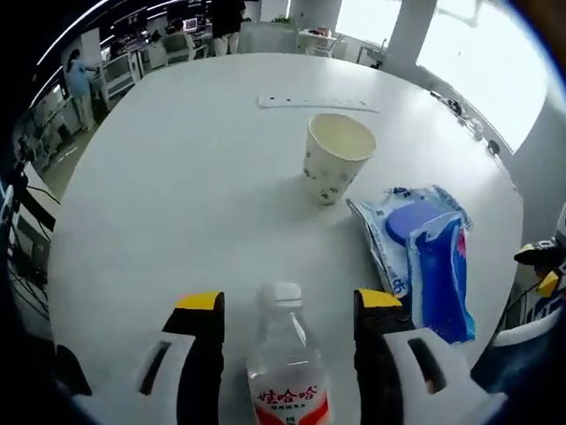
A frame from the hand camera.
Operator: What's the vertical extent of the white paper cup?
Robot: 8.0 centimeters
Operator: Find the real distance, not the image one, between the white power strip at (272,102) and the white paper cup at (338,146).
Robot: 22.3 centimeters
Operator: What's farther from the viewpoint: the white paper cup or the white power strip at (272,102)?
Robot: the white power strip
